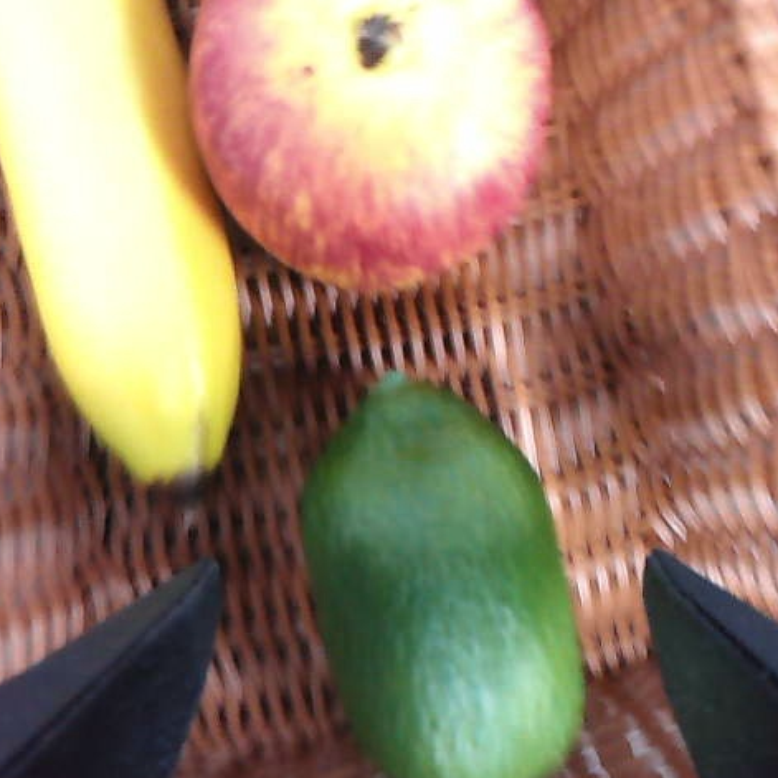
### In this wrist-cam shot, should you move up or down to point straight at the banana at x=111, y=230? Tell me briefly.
Go up to aim at the banana at x=111, y=230.

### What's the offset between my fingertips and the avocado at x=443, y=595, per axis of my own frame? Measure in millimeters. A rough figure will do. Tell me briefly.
Travel 0 mm right, 9 mm down and 7 mm forward.

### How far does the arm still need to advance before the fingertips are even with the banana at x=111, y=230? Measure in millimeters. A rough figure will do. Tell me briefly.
The banana at x=111, y=230: 43 mm.

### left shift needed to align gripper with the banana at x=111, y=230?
Yes.

